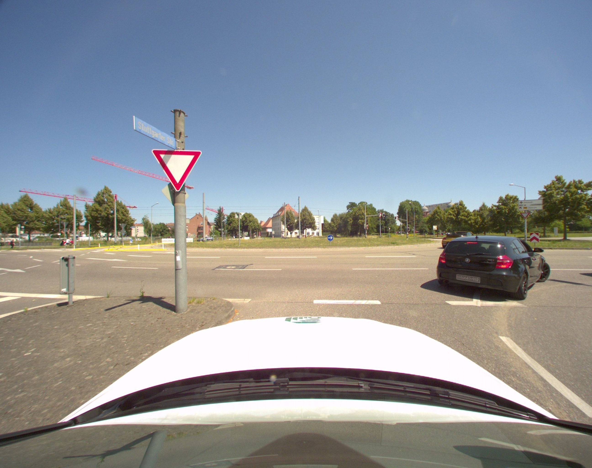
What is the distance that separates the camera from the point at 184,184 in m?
4.13

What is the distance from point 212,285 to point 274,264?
4.09 metres

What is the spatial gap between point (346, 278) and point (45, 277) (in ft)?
36.9

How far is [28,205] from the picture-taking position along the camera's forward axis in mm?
57148

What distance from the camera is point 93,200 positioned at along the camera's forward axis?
186 ft

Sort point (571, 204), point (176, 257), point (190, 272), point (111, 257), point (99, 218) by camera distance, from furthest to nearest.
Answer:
point (99, 218)
point (571, 204)
point (111, 257)
point (176, 257)
point (190, 272)

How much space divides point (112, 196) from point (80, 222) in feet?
38.3

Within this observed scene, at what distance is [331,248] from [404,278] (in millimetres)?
11832

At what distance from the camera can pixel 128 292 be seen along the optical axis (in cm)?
600

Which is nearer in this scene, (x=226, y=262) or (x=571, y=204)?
(x=226, y=262)

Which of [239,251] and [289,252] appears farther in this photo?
[239,251]

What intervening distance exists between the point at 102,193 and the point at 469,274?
76.3 metres

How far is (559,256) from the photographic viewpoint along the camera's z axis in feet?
40.1

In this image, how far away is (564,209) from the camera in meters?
35.7

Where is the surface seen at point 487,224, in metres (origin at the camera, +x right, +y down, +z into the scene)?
(46.93, -1.90, 55.52)

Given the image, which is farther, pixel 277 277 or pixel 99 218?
pixel 99 218

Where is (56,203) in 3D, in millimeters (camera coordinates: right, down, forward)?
(-61953, -7428, 56389)

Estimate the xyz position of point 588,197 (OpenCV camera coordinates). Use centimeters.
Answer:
(4367, -523, 3353)

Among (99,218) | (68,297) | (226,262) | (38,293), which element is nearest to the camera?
(68,297)

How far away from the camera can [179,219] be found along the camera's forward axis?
117 ft

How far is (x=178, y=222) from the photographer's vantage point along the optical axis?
35434 mm

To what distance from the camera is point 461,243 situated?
5.90m

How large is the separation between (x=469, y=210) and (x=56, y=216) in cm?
10415
